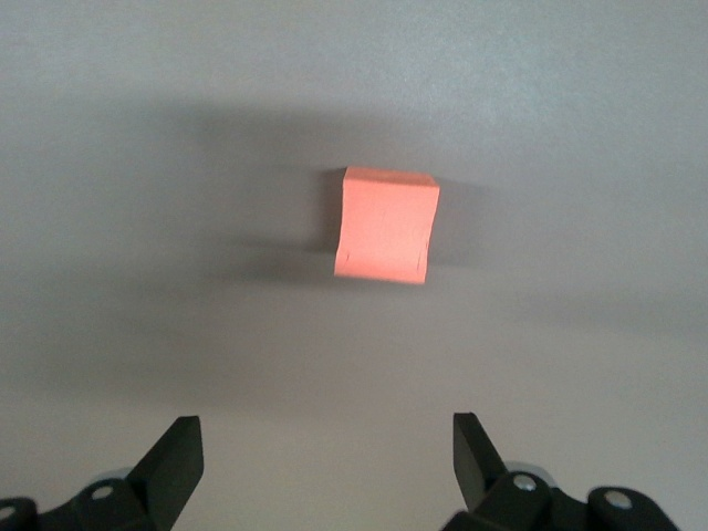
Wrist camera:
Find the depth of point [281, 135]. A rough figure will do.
Around 12 inches.
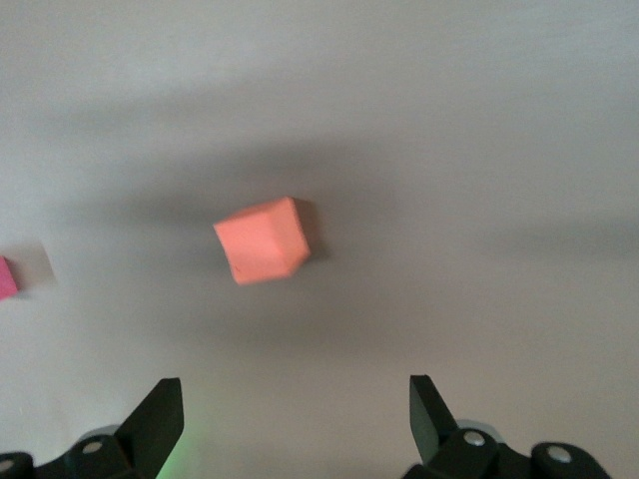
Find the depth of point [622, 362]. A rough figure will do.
Around 15 inches.
